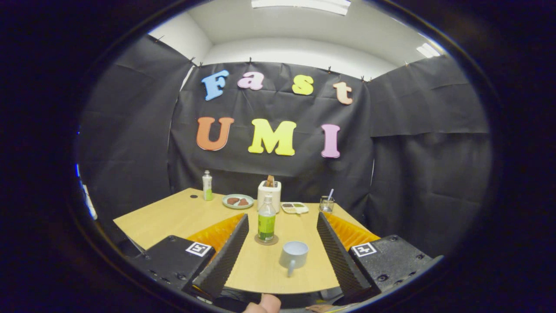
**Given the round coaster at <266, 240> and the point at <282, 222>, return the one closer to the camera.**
The round coaster at <266, 240> is closest.

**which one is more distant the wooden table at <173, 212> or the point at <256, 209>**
The more distant is the point at <256, 209>.

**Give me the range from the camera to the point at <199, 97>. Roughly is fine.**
990 millimetres, roughly.

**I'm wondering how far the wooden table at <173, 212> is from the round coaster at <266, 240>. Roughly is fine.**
It's about 488 millimetres.

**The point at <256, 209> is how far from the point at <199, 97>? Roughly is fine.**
Roughly 1177 millimetres in a straight line.

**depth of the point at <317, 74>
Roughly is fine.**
About 1077 millimetres from the camera.

